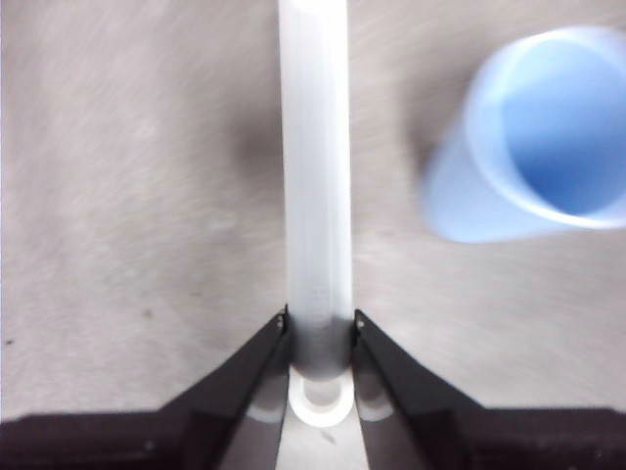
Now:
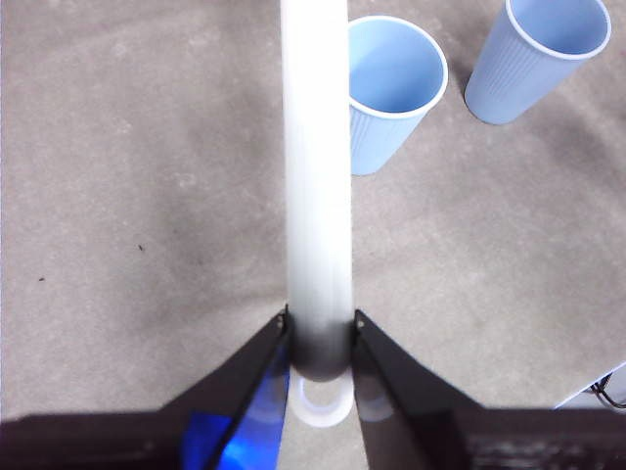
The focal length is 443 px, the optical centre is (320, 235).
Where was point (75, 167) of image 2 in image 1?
[73, 183]
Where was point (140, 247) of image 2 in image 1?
[147, 312]
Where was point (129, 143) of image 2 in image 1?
[150, 156]
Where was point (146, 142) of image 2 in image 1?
[172, 157]
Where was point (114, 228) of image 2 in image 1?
[116, 280]
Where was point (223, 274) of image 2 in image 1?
hidden
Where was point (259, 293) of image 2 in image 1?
hidden
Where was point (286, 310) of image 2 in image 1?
on the gripper
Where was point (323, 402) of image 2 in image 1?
moved
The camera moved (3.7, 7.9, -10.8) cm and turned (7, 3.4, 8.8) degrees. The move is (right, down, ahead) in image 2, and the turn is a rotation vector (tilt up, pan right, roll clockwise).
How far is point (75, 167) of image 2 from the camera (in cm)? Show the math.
Same point in image 1: (73, 183)
Lens distortion: small
Without the rotation = (73, 183) rotated by (-7, -3.4, -8.8) degrees = (37, 278)
Shift in y = 278 − 167 = 111 px
Pixels from centre = 278 − 235 = 43 px
Depth = (focal length × move down − pixels from centre × move ahead) ÷ shift = (443 × 7.9 − 43 × (-10.8)) ÷ 111 = (3499.7 − (-464.4)) ÷ 111 = 3964.1 ÷ 111 = 35.7 cm
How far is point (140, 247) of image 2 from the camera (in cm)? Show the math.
Same point in image 1: (147, 312)
Lens distortion: small
Without the rotation = (147, 312) rotated by (-7, -3.4, -8.8) degrees = (129, 401)
Shift in y = 401 − 247 = 154 px
Pixels from centre = 401 − 235 = 166 px
Depth = (focal length × move down − pixels from centre × move ahead) ÷ shift = (443 × 7.9 − 166 × (-10.8)) ÷ 154 = (3499.7 − (-1792.8)) ÷ 154 = 5292.5 ÷ 154 = 34.4 cm
